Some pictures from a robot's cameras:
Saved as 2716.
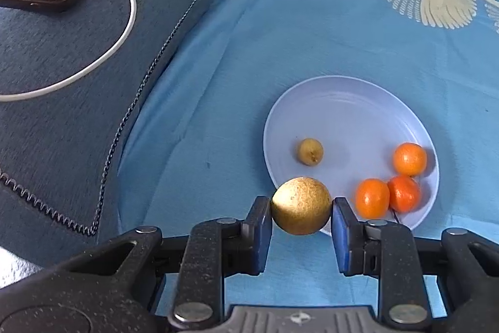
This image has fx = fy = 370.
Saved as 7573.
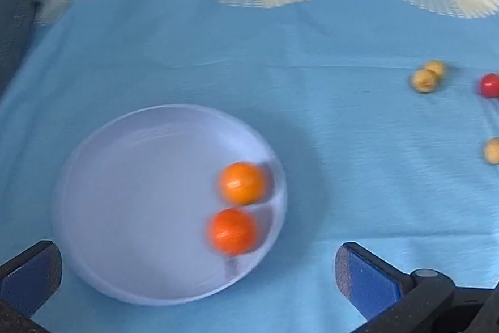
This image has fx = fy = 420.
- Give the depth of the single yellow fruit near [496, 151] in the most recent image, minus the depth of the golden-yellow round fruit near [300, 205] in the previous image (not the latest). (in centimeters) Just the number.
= 21.9
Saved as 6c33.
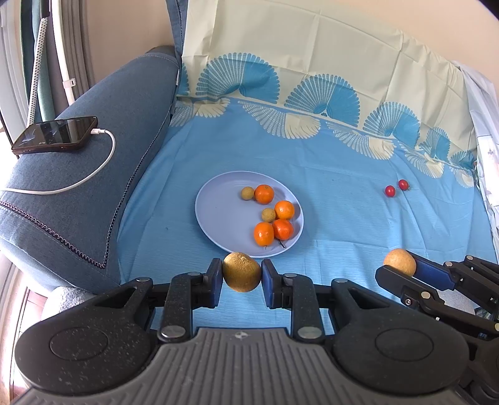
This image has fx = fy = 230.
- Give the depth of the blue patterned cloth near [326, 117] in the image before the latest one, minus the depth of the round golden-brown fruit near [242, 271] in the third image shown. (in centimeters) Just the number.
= 28.4
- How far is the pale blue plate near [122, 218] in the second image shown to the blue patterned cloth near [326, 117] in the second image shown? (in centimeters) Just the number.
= 22.2
